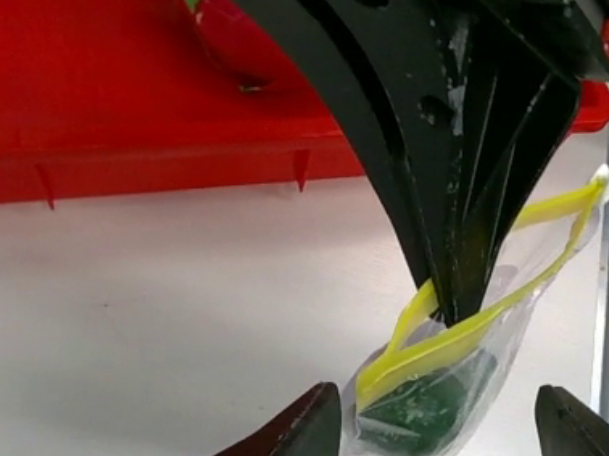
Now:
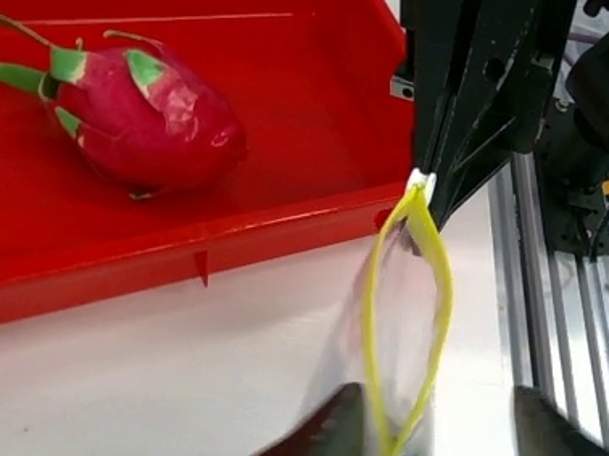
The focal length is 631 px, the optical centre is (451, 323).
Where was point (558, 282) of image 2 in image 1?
out of view
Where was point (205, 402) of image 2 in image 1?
[283, 309]
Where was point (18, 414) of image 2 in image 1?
[100, 289]
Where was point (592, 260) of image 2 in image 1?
out of view
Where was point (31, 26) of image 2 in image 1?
out of view
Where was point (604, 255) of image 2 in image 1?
out of view
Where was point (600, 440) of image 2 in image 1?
out of view
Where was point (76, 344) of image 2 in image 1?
[165, 228]
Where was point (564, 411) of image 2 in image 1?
out of view
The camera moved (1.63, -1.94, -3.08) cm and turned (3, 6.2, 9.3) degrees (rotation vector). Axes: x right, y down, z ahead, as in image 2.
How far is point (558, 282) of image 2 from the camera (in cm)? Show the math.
Same point in image 1: out of view, so can't triangulate
Depth by eye ≈ 56.7 cm
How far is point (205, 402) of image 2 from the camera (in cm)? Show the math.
Same point in image 1: (283, 309)
Lens distortion: small
Without the rotation = (283, 309) rotated by (-3, -6.2, -9.3) degrees = (210, 376)
Parallax in y = 376 - 402 = -26 px
Pixels from centre = 376 - 323 = 53 px
Depth = (focal length * move down - pixels from centre * move ahead) / parallax = (631 * (-1.94) - 53 * (-3.08)) / (-26) = (-1224.14 - (-163.24)) / (-26) = -1060.9 / (-26) = 40.8 cm
